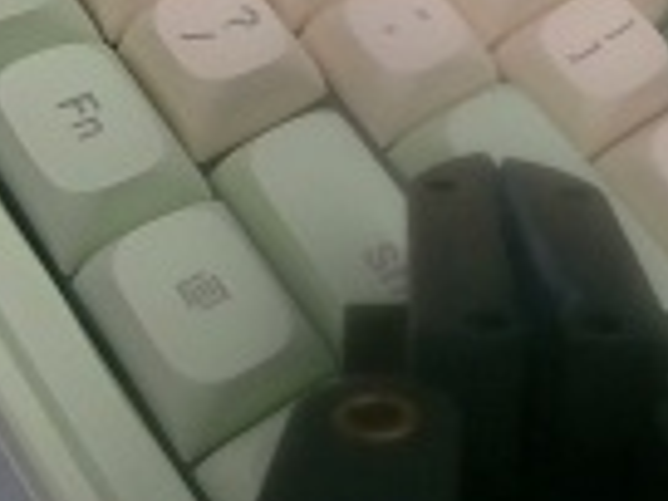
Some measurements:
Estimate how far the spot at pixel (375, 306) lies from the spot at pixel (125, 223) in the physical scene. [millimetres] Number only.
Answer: 36
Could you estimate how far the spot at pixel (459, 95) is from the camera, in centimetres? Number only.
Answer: 12
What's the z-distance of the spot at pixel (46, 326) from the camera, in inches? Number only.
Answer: 4
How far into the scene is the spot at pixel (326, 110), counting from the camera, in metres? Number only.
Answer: 0.12
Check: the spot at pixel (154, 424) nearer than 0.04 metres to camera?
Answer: no
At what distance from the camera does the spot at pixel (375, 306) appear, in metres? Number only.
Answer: 0.08
